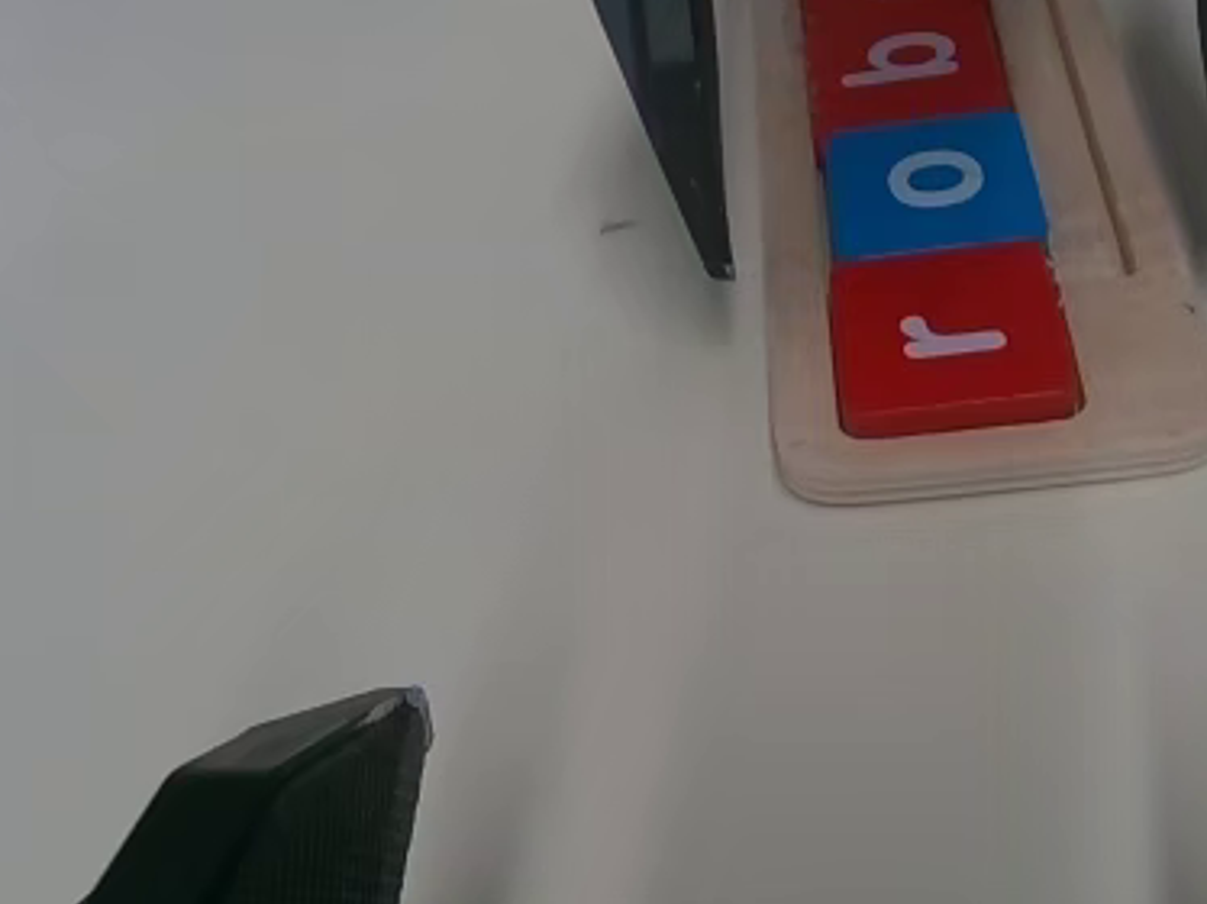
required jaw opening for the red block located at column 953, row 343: 34 mm
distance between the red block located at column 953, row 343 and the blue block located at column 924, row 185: 33 mm
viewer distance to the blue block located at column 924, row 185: 201 mm
